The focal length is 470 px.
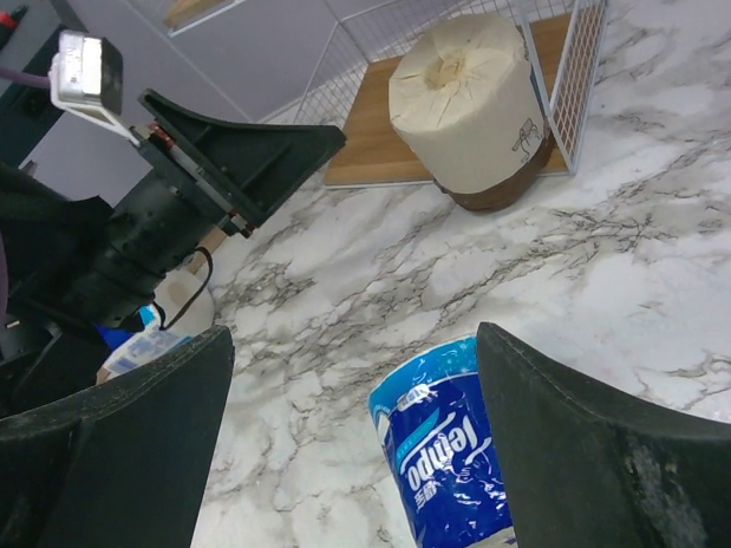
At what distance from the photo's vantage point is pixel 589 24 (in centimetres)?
43.8

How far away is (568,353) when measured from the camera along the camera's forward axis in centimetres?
34.4

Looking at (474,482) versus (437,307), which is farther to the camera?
(437,307)

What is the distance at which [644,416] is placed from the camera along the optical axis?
0.241ft

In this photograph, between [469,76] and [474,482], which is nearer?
[474,482]

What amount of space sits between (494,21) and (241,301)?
411 mm

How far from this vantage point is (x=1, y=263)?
9.62 inches

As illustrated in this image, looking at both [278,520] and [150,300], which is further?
[278,520]

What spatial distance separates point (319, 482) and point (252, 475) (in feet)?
0.280

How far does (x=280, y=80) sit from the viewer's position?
70.6cm

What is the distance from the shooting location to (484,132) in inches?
13.50

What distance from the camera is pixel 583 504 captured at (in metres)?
0.075

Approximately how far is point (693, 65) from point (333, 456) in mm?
459

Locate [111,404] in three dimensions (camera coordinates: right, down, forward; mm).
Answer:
(-47, 24, 86)

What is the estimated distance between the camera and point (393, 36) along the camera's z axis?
0.637m

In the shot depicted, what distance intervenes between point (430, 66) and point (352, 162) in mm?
199

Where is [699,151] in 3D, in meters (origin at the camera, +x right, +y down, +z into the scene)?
(0.258, -0.094, 0.351)

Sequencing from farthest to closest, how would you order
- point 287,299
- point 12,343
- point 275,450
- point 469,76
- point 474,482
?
point 287,299 > point 275,450 > point 469,76 > point 12,343 > point 474,482

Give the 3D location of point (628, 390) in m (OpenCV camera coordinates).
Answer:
(0.180, 0.080, 0.312)

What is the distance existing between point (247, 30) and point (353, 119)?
21.0cm

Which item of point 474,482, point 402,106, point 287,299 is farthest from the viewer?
point 287,299

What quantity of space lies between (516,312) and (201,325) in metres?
0.377

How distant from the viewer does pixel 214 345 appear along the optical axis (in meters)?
0.134
